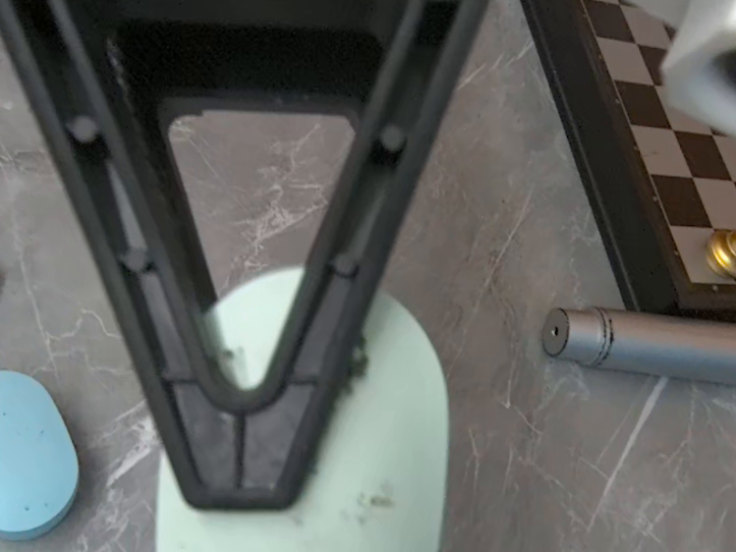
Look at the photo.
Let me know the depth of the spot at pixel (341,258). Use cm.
about 8.2 centimetres

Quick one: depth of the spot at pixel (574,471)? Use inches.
about 14.2 inches

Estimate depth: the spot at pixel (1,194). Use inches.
about 12.3 inches

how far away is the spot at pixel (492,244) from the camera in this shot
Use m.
about 0.411 metres

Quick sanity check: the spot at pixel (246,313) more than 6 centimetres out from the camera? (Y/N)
Y

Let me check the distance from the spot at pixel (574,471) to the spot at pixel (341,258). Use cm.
about 31.5 centimetres

